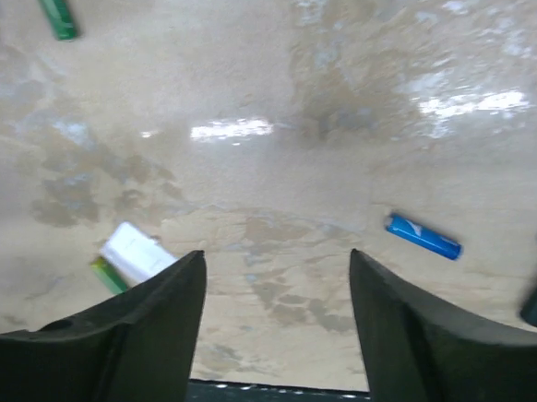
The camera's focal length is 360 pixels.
Question: How far in front of the end effector tip, along its axis, is the green battery at pixel 53,5?
(1) 0.412 m
(2) 0.207 m
(3) 0.103 m
Answer: 3

Question: Left of the end effector or right of it, where's the blue battery at pixel 398,225?
(1) left
(2) right
Answer: 2

Question: Sideways move to line up with the green battery at pixel 53,5, please.
(1) right 0.106 m
(2) left 0.106 m
Answer: 2

Question: How much more forward travel do the fingers need to be level with the blue battery at pixel 398,225?
(1) 0.014 m
(2) 0.008 m
(3) 0.042 m
(4) 0.024 m
Answer: 3

